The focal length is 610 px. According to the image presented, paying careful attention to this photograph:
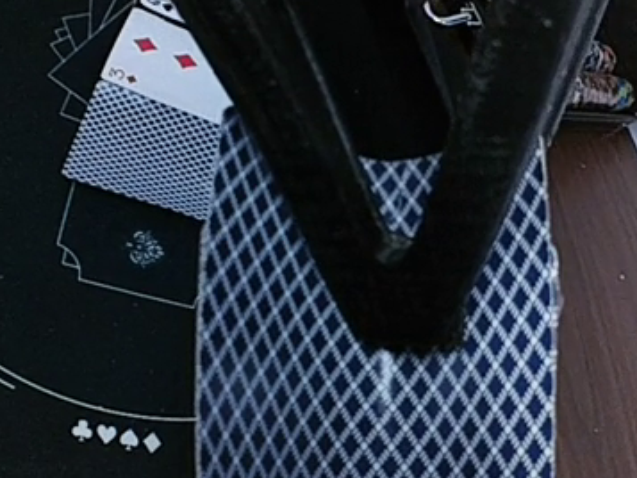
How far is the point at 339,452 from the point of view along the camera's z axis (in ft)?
0.27

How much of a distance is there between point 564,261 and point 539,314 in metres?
0.41

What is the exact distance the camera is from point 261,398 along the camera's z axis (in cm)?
8.3

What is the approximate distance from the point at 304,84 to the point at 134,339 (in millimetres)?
224

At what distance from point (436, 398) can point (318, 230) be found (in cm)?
2.9

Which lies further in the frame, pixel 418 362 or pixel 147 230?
pixel 147 230

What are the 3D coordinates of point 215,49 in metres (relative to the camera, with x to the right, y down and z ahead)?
(-0.013, -0.024, 0.073)

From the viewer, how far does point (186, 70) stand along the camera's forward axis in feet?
1.11

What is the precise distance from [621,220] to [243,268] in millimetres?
534

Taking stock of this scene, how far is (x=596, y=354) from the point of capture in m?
0.43

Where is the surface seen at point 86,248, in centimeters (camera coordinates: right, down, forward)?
(-11.1, 0.5, 27.7)

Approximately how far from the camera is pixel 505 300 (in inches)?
3.32

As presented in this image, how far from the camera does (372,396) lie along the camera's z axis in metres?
0.08

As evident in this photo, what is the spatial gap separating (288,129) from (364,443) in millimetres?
45

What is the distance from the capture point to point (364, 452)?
0.08 metres

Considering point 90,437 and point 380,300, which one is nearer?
point 380,300

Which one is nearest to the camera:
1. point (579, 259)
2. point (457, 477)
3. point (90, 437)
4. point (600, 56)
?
point (457, 477)

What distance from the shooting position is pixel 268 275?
84 mm

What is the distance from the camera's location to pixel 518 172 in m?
0.07

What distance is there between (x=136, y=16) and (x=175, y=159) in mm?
98

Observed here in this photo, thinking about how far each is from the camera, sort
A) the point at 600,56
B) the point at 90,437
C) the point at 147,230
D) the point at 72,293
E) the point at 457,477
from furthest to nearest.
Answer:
the point at 600,56
the point at 147,230
the point at 72,293
the point at 90,437
the point at 457,477

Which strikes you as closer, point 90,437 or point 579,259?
point 90,437

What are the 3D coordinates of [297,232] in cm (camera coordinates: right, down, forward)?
(-0.3, -0.1, 8.6)
